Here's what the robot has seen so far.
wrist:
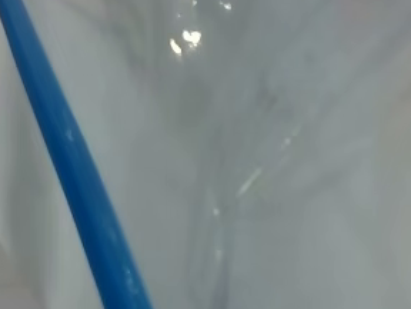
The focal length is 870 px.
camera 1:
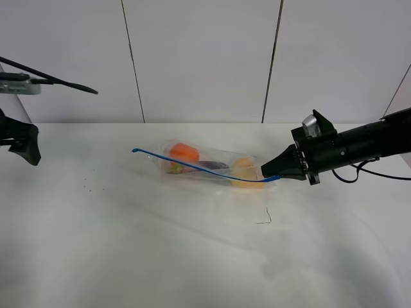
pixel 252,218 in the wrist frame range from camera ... 13.9 inches
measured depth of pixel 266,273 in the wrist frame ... 13.5 inches
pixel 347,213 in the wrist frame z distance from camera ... 12.5 inches
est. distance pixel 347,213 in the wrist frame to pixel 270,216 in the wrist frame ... 1.5 inches
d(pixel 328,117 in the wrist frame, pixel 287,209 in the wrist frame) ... 1.6 inches
